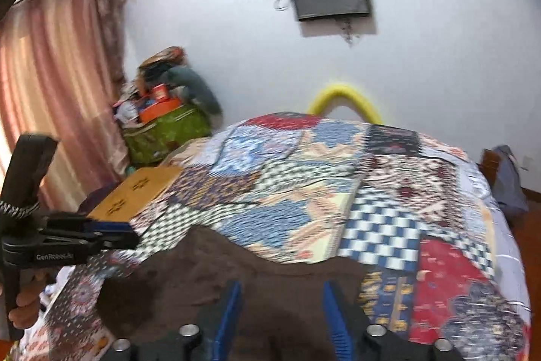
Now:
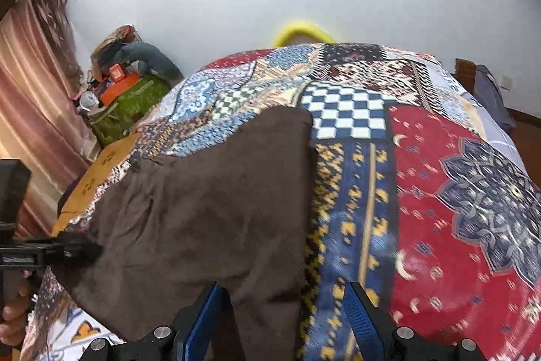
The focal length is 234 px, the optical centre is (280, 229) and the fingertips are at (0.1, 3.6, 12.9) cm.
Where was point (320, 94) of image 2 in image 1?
[366, 211]
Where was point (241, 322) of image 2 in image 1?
out of view
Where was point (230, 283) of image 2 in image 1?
out of view
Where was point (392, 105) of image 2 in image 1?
[424, 238]
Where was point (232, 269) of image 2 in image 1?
out of view
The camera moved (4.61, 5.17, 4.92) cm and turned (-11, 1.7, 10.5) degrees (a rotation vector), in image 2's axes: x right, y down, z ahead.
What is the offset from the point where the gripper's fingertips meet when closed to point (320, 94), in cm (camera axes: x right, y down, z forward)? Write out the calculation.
In image 1: (366, 211)
Lens distortion: too large to triangulate
Depth ≈ 21.9 cm
Right of the camera ≈ 4.3 cm
Down from the camera ≈ -14.4 cm
From the fingertips = (right, down, depth) − fingertips = (4.3, -14.4, 21.9) − (0.1, 3.6, 12.9) = (4.2, -18.0, 9.0) cm
Is that point where the fingertips would close? no
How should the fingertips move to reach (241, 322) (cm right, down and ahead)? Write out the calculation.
In image 1: out of view, so can't triangulate
Depth ≈ 11.2 cm
Right of the camera ≈ -2.0 cm
Down from the camera ≈ 4.8 cm
From the fingertips = (right, down, depth) − fingertips = (-2.0, 4.8, 11.2) − (0.1, 3.6, 12.9) = (-2.1, 1.2, -1.7) cm
Is that point where the fingertips would close? maybe
